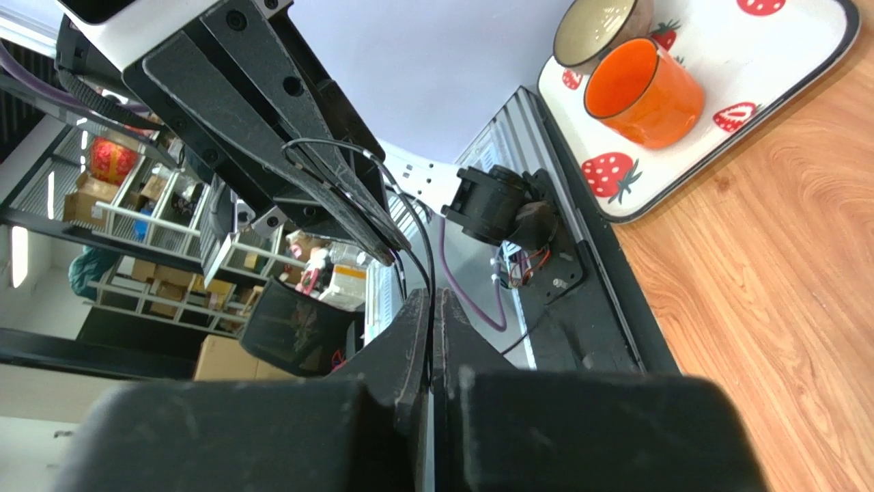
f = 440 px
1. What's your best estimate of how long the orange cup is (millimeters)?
approximately 116 mm
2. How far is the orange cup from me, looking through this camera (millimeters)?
approximately 407 mm
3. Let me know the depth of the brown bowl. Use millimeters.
approximately 543 mm
